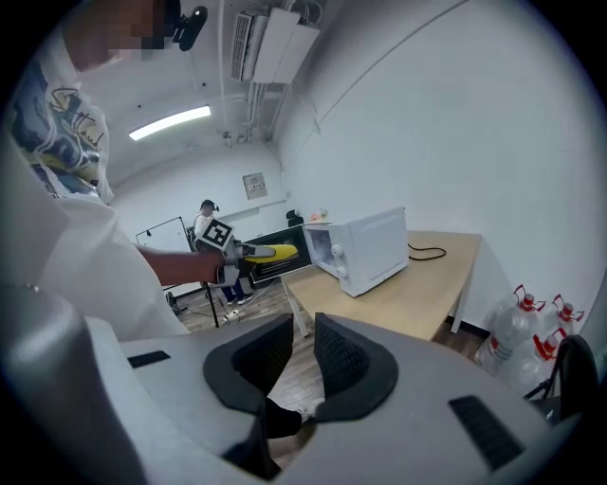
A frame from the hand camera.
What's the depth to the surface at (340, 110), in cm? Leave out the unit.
113.2
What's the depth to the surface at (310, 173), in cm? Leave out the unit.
207.3
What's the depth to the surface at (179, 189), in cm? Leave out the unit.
240.3
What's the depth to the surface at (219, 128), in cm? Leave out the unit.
212.7
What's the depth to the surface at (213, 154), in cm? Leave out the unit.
260.9
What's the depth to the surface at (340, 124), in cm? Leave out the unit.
121.4
